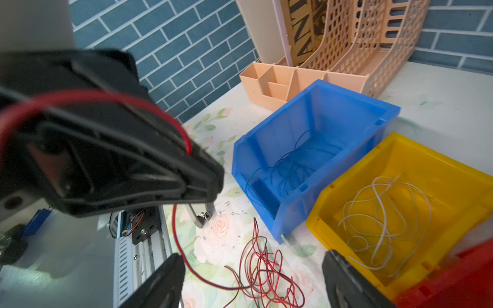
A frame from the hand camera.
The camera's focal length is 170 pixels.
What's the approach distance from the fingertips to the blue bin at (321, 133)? Around 12.4 inches
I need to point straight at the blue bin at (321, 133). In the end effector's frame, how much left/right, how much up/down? Right: 6.3 inches, down: 1.5 inches
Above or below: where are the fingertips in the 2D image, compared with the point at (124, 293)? Above
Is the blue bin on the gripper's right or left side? Right
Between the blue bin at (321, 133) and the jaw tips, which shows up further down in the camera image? The jaw tips
